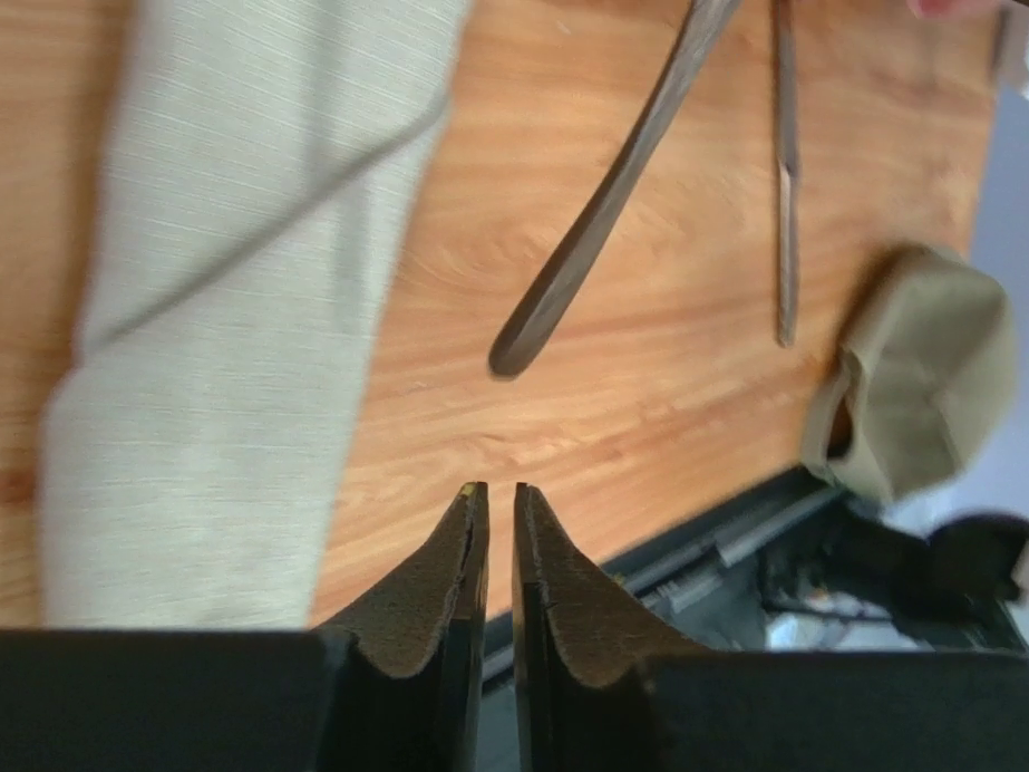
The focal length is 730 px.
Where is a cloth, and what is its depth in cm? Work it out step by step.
Location: (279, 115)
Endpoints: (91, 275), (372, 338)
Apparent size = √((372 − 91)² + (338 − 275)²) = 288 px
Actual size ≈ 7.9 cm
Depth = focal length × actual size ÷ apparent size = 730 × 7.9 ÷ 288 = 20.0 cm
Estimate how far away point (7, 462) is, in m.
0.192
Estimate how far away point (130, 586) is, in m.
0.204
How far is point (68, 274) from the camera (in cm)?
19.2
